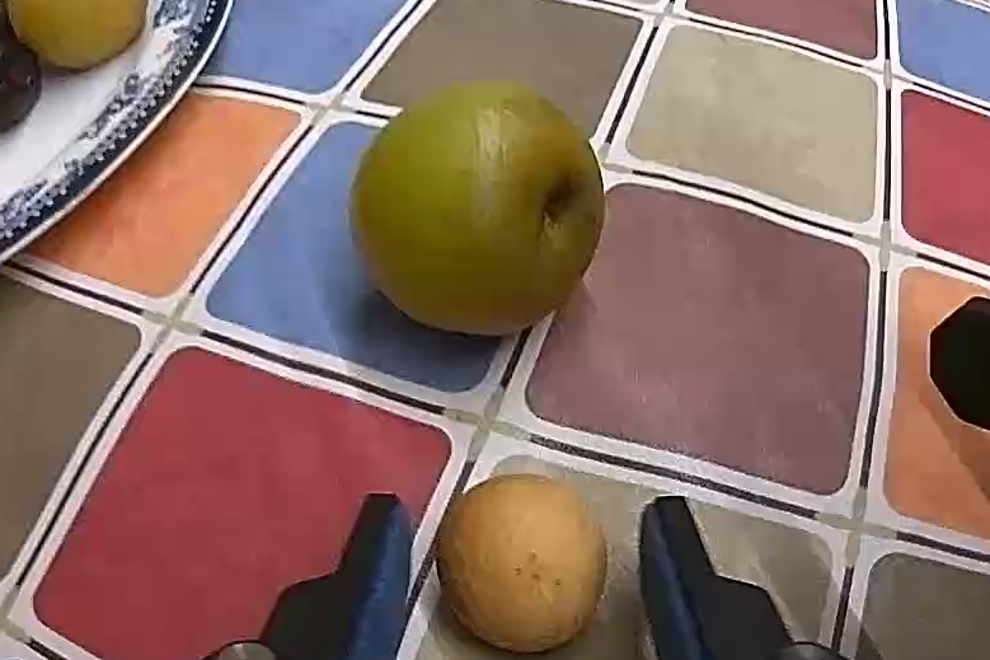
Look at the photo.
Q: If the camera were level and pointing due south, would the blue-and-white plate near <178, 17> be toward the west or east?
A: east
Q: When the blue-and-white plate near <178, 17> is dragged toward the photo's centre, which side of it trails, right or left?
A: left
